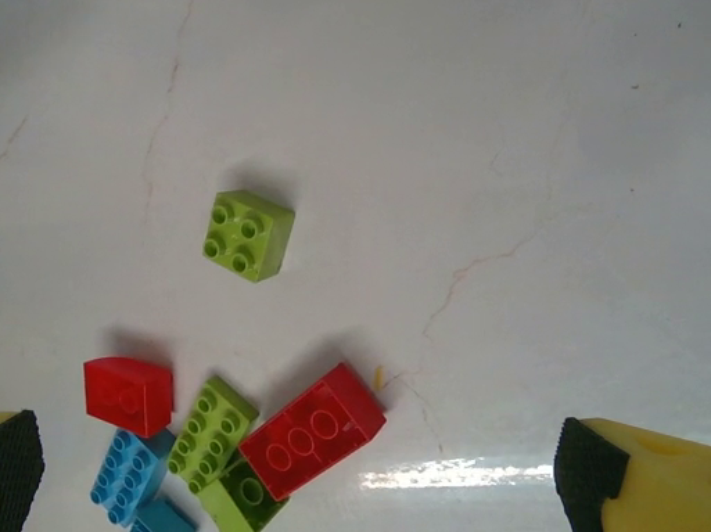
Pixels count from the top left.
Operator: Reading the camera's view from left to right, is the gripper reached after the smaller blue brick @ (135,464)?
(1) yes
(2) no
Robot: (1)
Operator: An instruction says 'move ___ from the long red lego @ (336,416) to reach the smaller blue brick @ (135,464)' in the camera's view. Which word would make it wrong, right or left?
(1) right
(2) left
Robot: (1)
